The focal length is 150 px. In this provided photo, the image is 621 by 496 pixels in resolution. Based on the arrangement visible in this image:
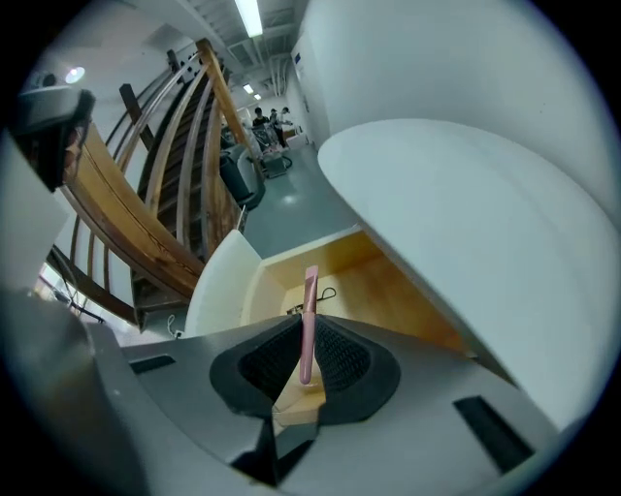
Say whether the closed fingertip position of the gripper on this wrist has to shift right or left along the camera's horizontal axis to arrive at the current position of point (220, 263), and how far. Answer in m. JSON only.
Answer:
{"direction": "left", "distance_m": 0.112}

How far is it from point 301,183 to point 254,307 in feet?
6.445

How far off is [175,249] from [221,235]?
2.029ft

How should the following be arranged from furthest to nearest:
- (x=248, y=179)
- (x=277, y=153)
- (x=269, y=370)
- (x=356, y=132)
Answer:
(x=277, y=153) → (x=248, y=179) → (x=356, y=132) → (x=269, y=370)

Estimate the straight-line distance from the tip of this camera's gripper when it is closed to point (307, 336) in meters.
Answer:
0.017

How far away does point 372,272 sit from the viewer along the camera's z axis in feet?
0.929

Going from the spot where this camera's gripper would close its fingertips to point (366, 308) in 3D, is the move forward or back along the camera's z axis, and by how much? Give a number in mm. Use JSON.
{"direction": "forward", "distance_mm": 136}

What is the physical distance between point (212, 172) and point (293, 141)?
10.063 feet

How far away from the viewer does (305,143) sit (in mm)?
3375

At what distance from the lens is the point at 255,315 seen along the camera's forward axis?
0.203 metres

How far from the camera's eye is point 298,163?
100.38 inches

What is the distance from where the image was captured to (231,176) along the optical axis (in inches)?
53.95

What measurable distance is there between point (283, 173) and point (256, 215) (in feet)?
3.725

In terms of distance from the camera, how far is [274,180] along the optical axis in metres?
2.193

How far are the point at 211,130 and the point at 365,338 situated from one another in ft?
6.376

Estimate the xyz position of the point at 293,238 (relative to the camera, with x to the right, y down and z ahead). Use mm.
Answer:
(-147, -65, 1252)

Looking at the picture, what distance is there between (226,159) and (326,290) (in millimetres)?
1642

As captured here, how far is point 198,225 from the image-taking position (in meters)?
0.881

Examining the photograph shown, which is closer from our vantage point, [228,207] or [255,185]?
[228,207]

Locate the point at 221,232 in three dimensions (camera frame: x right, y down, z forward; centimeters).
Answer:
(-71.2, -10.6, 106.0)

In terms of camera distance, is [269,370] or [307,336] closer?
[269,370]

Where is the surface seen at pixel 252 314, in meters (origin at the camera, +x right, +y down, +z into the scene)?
(-0.086, 0.102, 0.197)

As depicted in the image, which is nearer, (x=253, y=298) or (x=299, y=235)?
(x=253, y=298)

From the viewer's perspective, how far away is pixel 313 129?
2472 mm

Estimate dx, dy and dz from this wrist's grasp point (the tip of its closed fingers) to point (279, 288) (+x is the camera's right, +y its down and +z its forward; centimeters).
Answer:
(-5.5, 3.2, 17.9)

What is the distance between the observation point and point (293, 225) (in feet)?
4.484

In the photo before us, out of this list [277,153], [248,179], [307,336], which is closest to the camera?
[307,336]
